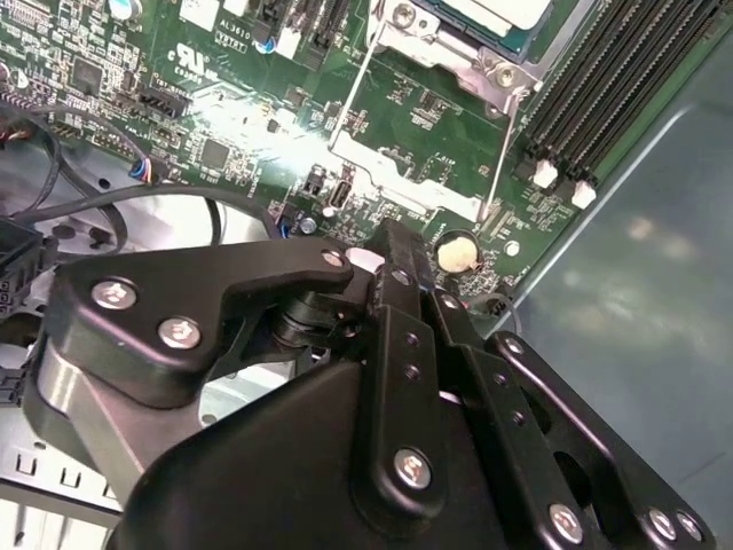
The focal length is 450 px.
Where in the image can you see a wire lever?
(362,75)

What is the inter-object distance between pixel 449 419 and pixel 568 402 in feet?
0.120

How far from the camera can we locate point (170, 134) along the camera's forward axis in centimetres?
20.2

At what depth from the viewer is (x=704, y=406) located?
0.128 meters

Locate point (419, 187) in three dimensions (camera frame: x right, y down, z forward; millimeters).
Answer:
(26, -40, 212)

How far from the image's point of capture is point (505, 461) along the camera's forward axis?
0.243 ft

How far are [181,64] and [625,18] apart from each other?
17.7 cm

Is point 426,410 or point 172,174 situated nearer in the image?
point 426,410

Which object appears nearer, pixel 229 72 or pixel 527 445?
pixel 527 445

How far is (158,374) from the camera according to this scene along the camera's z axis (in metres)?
0.064

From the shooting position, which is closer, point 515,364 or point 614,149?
point 515,364

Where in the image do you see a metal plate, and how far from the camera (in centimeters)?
(385, 174), 20.9 centimeters

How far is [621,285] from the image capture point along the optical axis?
0.578 ft

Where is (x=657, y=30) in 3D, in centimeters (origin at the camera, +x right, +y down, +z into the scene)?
(11.3, -9.4, 17.3)

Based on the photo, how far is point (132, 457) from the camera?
60mm

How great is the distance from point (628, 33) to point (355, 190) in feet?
0.414

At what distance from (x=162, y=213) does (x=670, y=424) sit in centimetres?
23.6

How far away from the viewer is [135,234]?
0.801 ft

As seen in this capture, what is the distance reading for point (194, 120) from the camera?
0.650 feet
